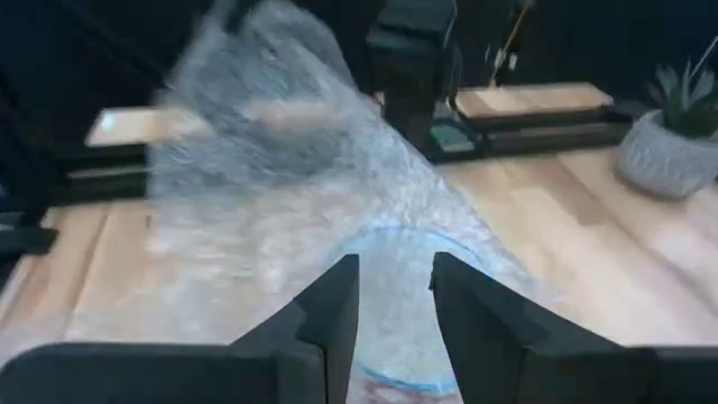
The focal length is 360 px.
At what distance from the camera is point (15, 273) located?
0.934 ft

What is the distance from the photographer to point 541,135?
0.467m

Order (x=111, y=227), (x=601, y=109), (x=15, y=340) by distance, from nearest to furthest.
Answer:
(x=15, y=340) < (x=111, y=227) < (x=601, y=109)

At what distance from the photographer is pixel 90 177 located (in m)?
0.356

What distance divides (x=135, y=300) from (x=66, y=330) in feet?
0.144

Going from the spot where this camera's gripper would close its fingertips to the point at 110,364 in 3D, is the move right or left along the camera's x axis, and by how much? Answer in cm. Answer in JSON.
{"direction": "left", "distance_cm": 3.4}

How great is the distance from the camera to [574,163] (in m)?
0.447

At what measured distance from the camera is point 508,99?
22.55 inches

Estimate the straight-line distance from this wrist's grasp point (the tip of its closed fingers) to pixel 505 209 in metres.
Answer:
0.300

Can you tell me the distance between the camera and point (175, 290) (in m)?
0.281

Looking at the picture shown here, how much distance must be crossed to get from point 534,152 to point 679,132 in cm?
14.0

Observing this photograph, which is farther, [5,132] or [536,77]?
[536,77]

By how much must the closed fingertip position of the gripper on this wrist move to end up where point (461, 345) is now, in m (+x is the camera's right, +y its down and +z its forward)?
(0.012, 0.014, -0.026)

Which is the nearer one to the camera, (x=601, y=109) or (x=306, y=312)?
(x=306, y=312)

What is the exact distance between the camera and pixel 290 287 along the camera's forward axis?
0.939 feet

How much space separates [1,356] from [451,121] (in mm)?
455

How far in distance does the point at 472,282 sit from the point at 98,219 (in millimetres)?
366

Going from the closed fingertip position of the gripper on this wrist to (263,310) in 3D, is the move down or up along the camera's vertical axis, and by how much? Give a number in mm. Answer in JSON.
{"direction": "down", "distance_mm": 62}

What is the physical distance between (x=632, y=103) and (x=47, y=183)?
70.3cm

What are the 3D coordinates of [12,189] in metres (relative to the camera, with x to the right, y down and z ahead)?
(-0.298, -0.012, 0.308)

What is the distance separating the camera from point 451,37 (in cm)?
32.4

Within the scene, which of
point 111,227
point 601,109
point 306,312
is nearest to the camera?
point 306,312

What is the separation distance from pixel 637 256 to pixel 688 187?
12.3 cm

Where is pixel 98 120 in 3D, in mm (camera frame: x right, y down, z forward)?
(-328, -103, 448)

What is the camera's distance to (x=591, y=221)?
369 millimetres

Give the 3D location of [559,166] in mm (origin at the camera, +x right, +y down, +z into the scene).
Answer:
(239, -45, 439)
